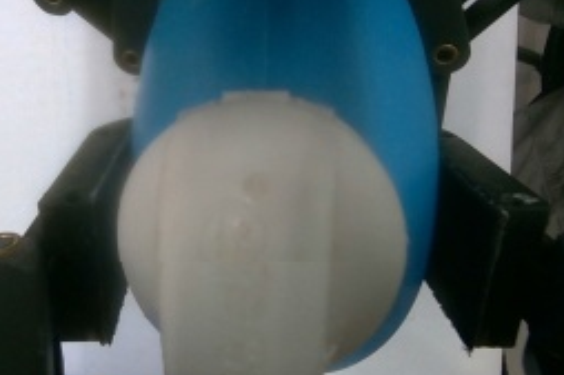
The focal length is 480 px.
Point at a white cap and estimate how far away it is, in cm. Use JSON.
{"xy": [263, 227], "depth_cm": 5.5}
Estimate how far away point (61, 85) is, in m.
0.344
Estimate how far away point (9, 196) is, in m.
0.358
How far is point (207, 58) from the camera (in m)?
0.069
